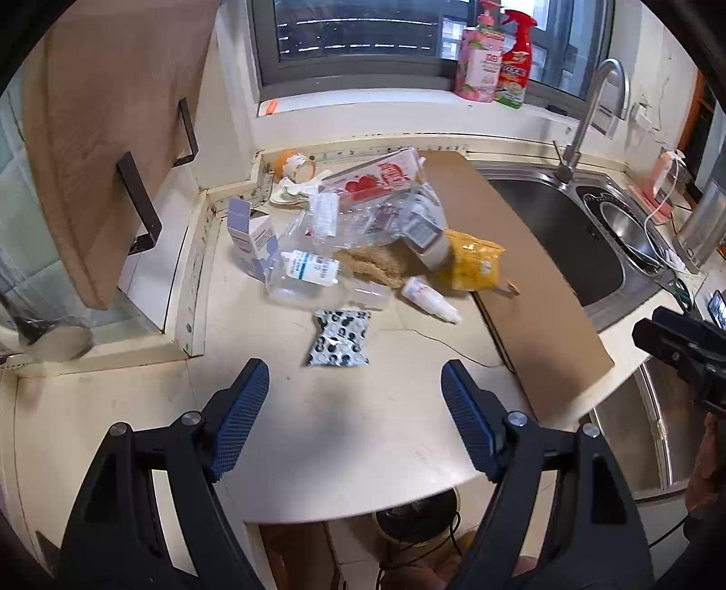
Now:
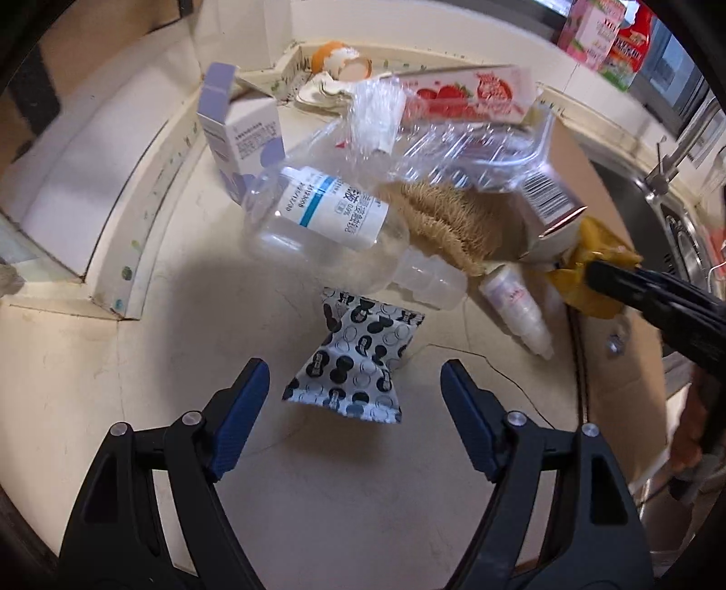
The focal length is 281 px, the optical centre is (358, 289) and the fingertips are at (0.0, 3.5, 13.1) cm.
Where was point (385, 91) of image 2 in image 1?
[326, 199]
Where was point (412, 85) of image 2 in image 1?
[342, 181]
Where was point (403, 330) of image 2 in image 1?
[361, 322]
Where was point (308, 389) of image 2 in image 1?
[318, 358]
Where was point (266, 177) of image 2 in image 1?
[275, 259]
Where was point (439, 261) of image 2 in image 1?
[373, 284]
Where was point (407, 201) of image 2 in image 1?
[350, 256]
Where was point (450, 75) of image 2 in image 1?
[363, 169]
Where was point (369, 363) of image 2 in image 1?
[346, 340]
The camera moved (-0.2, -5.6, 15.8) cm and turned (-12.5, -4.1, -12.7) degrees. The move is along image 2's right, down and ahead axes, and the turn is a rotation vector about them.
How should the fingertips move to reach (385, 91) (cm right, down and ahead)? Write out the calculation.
In image 1: (326, 199)
Lens distortion: too large to triangulate
Estimated depth ~ 17.1 cm
Right of the camera ~ 2.1 cm
Down from the camera ~ -14.7 cm
From the fingertips = (right, down, depth) - fingertips = (2.1, -14.7, 17.1) - (0.0, 3.5, 13.1) = (2.1, -18.2, 4.0) cm
Would closing now pinch that exact spot? no
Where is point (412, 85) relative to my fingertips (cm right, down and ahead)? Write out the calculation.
In image 1: (342, 181)
Lens distortion: too large to triangulate
Estimated depth ~ 22.4 cm
Right of the camera ~ 5.4 cm
Down from the camera ~ -20.5 cm
From the fingertips = (right, down, depth) - fingertips = (5.4, -20.5, 22.4) - (0.0, 3.5, 13.1) = (5.4, -24.0, 9.3) cm
Would closing now pinch that exact spot? no
